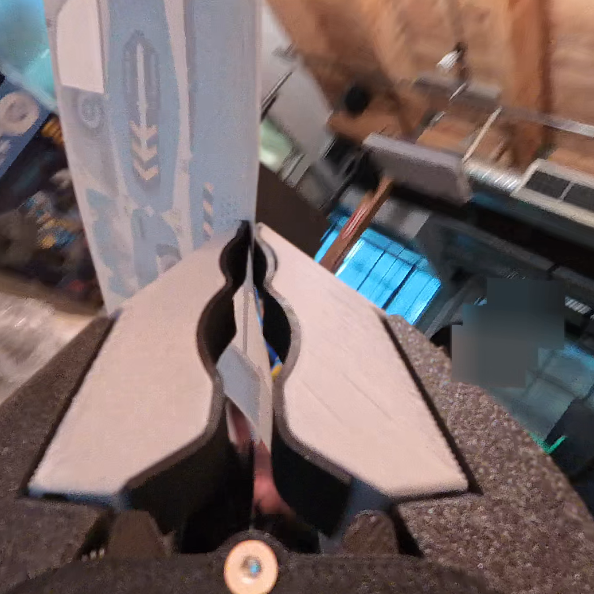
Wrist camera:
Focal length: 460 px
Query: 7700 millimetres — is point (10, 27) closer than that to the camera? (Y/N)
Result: Y.
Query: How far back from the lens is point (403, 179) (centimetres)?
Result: 138.1 centimetres.
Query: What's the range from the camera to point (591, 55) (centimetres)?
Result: 336.6 centimetres.
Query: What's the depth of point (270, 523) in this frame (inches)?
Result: 10.8 inches.
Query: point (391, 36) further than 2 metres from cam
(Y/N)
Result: Y.
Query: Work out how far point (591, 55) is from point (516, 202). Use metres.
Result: 1.186 metres.
